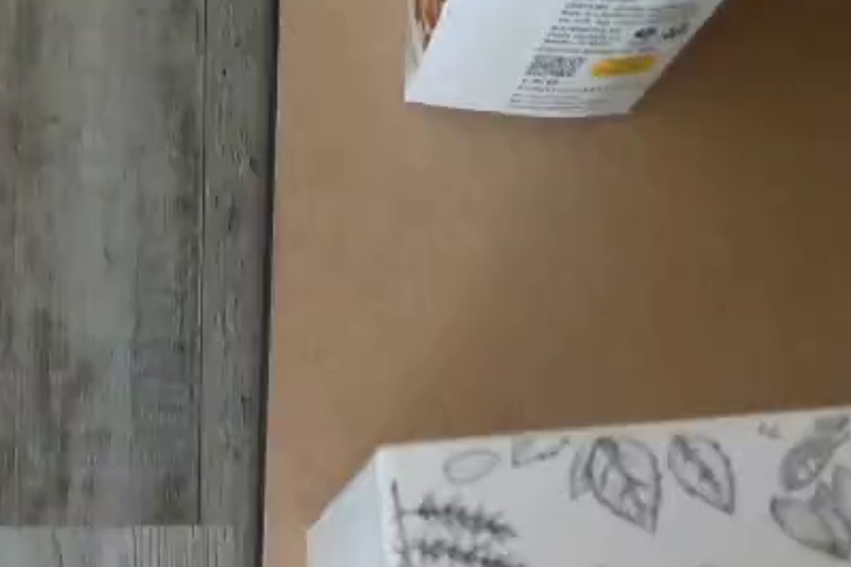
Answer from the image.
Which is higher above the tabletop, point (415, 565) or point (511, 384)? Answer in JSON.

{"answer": "point (415, 565)"}

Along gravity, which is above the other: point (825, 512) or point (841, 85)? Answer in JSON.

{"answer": "point (825, 512)"}

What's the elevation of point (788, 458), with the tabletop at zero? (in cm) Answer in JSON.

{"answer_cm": 18.4}

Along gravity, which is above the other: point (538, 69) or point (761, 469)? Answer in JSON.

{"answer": "point (761, 469)"}

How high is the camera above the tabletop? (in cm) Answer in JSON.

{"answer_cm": 30.5}

